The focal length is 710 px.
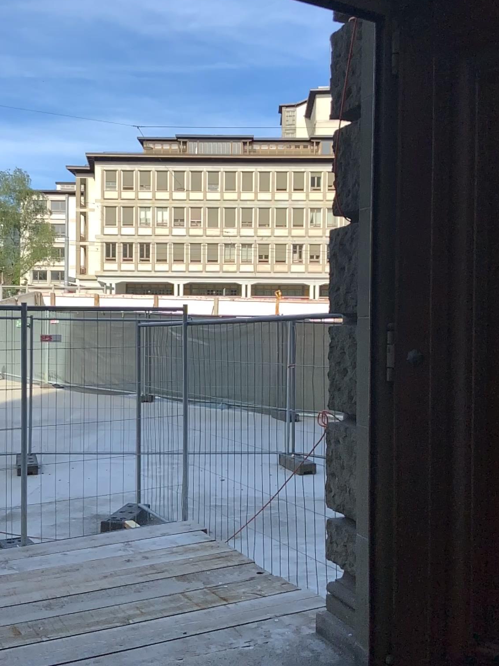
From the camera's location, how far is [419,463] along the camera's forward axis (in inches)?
107

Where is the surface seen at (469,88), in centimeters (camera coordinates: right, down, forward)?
(81, -90, 258)

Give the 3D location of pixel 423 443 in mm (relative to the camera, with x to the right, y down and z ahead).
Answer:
(664, 423, 2708)

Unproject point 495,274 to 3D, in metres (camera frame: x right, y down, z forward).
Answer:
(0.88, -0.21, 2.53)

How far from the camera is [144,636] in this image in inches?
143

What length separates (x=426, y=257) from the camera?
269cm

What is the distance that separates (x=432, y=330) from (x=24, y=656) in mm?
2475

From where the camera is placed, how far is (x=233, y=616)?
154 inches

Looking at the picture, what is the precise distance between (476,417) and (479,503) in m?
0.31

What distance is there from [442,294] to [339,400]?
1.07m

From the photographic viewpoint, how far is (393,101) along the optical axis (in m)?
2.75

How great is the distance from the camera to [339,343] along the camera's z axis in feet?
11.8

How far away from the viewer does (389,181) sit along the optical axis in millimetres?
2760

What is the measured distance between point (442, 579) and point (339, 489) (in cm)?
95

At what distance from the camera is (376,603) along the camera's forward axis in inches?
114

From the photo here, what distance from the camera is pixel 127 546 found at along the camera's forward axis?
197 inches
